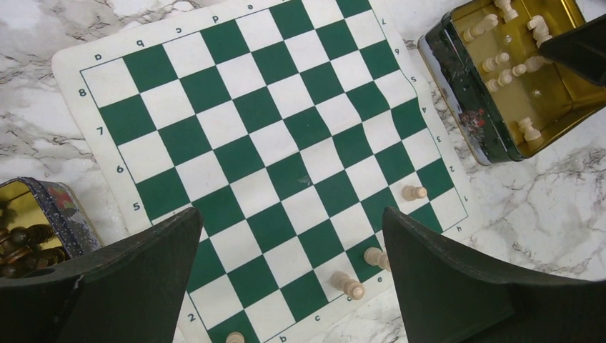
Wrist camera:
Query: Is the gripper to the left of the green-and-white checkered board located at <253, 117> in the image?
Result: No.
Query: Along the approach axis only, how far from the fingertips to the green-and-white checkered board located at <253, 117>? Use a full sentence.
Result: In the gripper's forward direction, the gap from the tips to the green-and-white checkered board located at <253, 117> measures 0.156 m.
